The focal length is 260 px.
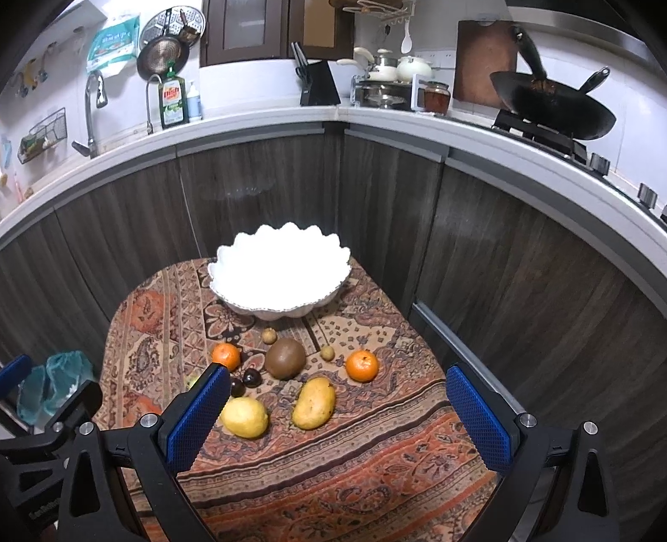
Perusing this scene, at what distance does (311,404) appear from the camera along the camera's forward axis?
30.3 centimetres

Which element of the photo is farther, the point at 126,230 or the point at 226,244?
the point at 226,244

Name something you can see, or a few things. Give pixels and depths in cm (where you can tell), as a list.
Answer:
- white scalloped bowl (279, 284): 53.4 cm
- metal rail (453, 339): 51.1 cm
- brown kiwi (286, 359): 35.2 cm
- wok (551, 110)
- mango (314, 403): 30.4 cm
- yellow lemon (244, 417): 27.1 cm

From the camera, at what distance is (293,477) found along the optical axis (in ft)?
0.801

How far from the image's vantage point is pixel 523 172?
258 mm

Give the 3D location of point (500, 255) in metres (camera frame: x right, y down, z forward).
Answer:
(0.260, -0.028, 0.350)

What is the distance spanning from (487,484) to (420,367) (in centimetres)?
21.6

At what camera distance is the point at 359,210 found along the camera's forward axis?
696 millimetres

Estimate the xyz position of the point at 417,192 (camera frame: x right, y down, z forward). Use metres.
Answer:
(0.162, -0.155, 0.479)

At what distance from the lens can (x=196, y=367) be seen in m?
0.370

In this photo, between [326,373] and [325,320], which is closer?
[326,373]

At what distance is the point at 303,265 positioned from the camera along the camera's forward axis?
576 millimetres

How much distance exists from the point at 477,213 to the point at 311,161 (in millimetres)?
487

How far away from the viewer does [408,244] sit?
55.1 cm

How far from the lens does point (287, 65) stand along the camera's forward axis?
90.8 cm

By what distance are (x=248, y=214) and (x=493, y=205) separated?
60.3cm

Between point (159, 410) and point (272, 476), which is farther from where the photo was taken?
point (159, 410)

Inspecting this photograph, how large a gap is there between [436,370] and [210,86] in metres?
1.252
